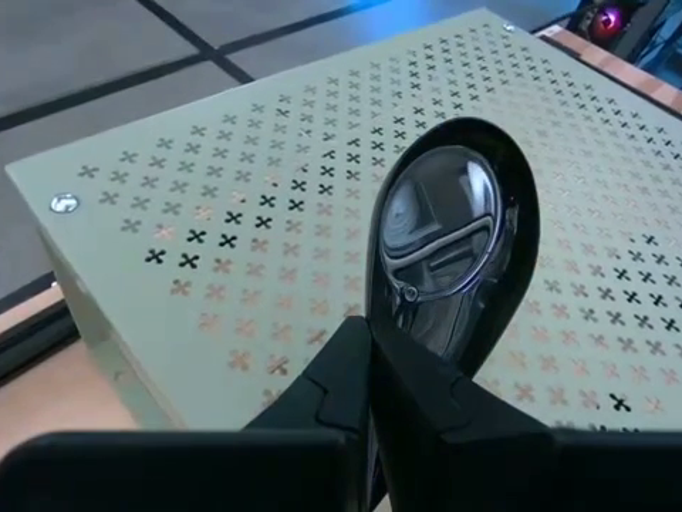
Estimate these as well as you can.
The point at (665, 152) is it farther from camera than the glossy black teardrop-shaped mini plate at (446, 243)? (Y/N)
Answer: Y
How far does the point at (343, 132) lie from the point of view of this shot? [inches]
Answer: 8 in
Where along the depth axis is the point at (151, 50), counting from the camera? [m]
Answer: 2.02 m
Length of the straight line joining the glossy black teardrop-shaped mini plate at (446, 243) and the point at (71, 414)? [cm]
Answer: 24 cm
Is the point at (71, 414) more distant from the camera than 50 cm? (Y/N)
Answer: N
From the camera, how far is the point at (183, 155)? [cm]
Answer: 18 cm
